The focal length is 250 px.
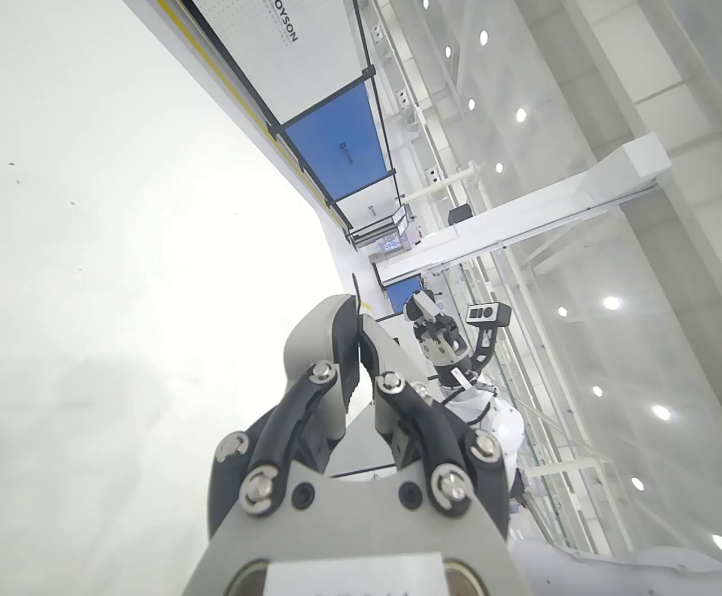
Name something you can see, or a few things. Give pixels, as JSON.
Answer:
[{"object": "thin black plastic strip", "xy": [356, 286]}]

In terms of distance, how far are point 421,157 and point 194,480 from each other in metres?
4.85

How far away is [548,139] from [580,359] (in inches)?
120.95

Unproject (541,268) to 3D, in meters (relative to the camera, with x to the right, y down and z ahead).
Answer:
(2.970, -0.573, 4.000)

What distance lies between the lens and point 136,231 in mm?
210

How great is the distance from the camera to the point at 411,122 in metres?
4.07

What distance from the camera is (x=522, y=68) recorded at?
3043 millimetres

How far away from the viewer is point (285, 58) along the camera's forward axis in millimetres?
1563

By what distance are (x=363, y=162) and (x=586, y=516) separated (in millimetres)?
6077

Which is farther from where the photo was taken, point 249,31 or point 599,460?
point 599,460

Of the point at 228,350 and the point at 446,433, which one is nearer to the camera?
the point at 446,433

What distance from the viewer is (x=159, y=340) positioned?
20.1 cm

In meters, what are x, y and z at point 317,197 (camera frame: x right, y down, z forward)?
(-0.412, -1.184, 2.784)

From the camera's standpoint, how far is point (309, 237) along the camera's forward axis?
0.62 meters

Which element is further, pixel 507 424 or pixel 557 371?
pixel 557 371

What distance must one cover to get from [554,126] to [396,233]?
214.0 centimetres

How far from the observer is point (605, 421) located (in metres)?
3.61

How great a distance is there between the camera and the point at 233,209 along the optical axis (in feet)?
1.16
